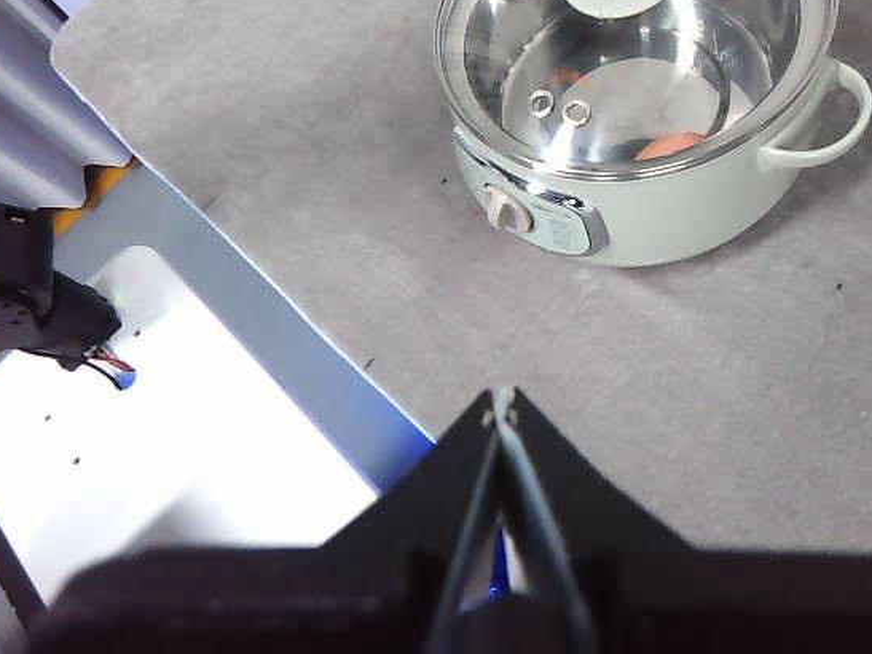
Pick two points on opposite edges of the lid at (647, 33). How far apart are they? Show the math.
True span ≈ 23.3 cm
Opposite edges: (437, 33), (831, 33)
Span in the image = 831 − 437 = 394 px
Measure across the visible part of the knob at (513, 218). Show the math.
True span ≈ 3.5 cm
Opposite edges: (484, 199), (530, 229)
Span in the image = √((530 − 484)² + (229 − 199)²) = 55 px
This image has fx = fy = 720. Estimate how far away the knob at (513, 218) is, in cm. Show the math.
Distance = focal length × true span / span in the image = 720 × 3.5 / 55 = 45.8 cm
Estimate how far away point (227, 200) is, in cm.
62.1
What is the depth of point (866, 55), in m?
0.542
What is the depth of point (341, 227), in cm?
58.5
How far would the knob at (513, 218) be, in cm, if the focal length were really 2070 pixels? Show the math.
Distance = focal length × true span / span in the image = 2070 × 3.5 / 55 = 131.7 cm
